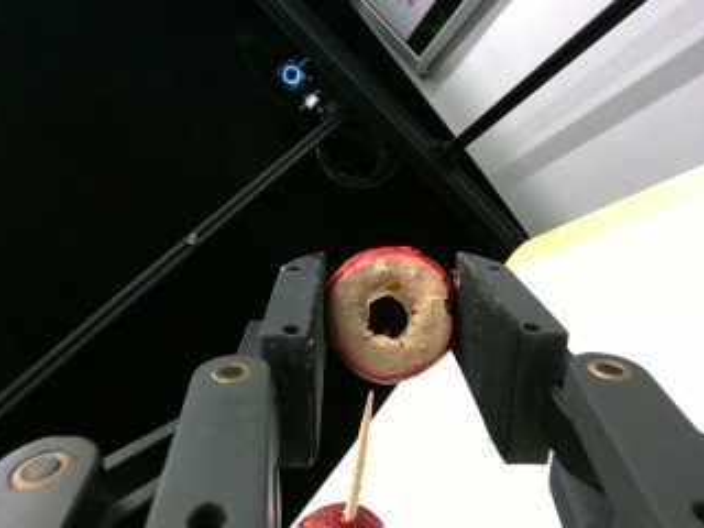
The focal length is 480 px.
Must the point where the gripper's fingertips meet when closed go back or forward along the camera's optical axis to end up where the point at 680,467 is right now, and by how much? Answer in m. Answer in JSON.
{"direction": "back", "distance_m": 0.062}

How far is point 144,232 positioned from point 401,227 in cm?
82.7

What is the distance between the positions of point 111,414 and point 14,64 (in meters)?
0.943

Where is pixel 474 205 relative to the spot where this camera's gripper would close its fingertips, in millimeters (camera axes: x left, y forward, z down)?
(-402, 1496, -204)

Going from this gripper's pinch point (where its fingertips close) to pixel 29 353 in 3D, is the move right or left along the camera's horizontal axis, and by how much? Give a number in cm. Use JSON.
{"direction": "left", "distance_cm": 79.9}

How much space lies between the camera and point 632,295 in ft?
1.062

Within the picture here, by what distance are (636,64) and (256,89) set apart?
1.123 metres

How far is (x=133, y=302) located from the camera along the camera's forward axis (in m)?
1.227

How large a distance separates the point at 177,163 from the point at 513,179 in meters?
1.239

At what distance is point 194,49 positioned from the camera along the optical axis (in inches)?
56.87

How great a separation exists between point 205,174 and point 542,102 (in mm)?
1125

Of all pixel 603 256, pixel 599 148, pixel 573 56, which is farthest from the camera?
pixel 599 148

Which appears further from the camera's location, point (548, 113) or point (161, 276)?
point (548, 113)

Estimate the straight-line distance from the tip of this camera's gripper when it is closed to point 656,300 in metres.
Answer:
0.262

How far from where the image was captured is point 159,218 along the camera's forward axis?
132.8cm

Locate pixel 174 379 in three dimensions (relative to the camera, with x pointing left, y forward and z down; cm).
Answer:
(47.9, 128.3, 31.2)

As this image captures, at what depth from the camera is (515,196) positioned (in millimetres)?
1904

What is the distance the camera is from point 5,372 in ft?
3.705

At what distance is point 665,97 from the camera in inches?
53.11

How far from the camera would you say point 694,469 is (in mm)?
50

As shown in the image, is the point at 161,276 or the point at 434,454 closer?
the point at 434,454

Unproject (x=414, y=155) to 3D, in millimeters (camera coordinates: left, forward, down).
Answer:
(-203, 1550, -353)

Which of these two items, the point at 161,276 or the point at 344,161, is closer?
the point at 161,276

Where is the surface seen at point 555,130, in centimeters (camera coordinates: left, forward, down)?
(-69.5, 163.0, -45.4)

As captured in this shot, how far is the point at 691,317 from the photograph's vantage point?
0.869 ft

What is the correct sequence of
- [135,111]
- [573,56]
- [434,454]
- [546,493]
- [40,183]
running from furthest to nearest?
1. [135,111]
2. [40,183]
3. [573,56]
4. [434,454]
5. [546,493]

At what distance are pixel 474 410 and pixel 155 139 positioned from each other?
1274 millimetres
